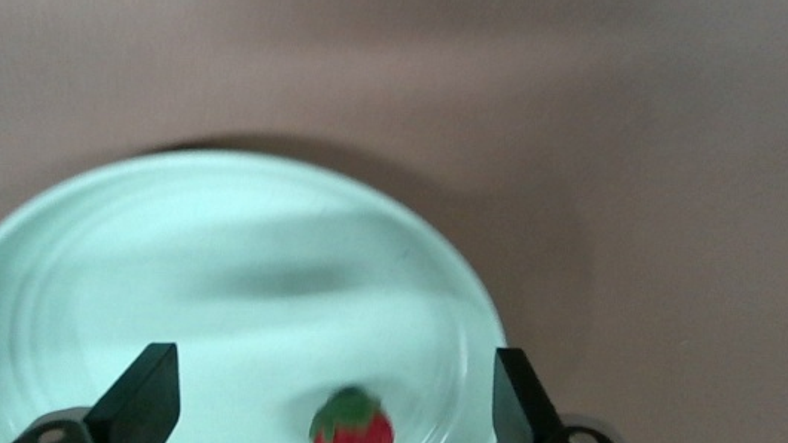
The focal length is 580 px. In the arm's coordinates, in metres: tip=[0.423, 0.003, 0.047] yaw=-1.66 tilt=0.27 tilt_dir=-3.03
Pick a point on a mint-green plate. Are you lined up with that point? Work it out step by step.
Mint-green plate: pixel (295, 286)
Going straight down, the gripper lands at: (337, 287)
Error right in the image ≈ -0.015 m
Error up in the image ≈ 0.002 m
Image right, in the arm's axes = (cos(yaw), sin(yaw)) = (cos(-1.66), sin(-1.66)) = (-0.089, -0.996)
Image up, in the arm's axes = (-sin(yaw), cos(yaw)) = (0.996, -0.089)
Move = error right · image right + error up · image up = -0.015 · (-0.089, -0.996) + 0.002 · (0.996, -0.089) = (0.003, 0.015) m
New position = tip + move = (0.423, 0.003) + (0.003, 0.015) = (0.426, 0.018) m
Length of the move = √(0.003² + 0.015²) = 0.015 m
Lined up (within 0.02 m)? 0.015 < 0.02, so yes
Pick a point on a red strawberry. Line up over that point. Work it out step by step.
Red strawberry: pixel (350, 431)
Going straight down, the gripper lands at: (337, 287)
Error right in the image ≈ 0.002 m
Error up in the image ≈ -0.060 m
Image right, in the arm's axes = (cos(yaw), sin(yaw)) = (cos(-1.66), sin(-1.66)) = (-0.089, -0.996)
Image up, in the arm's axes = (-sin(yaw), cos(yaw)) = (0.996, -0.089)
Move = error right · image right + error up · image up = 0.002 · (-0.089, -0.996) + (-0.060) · (0.996, -0.089) = (-0.060, 0.003) m
New position = tip + move = (0.423, 0.003) + (-0.060, 0.003) = (0.363, 0.006) m
Length of the move = √((-0.060)² + 0.003²) = 0.060 m
Lined up already (within 0.02 m)? 0.060 ≥ 0.02, so no
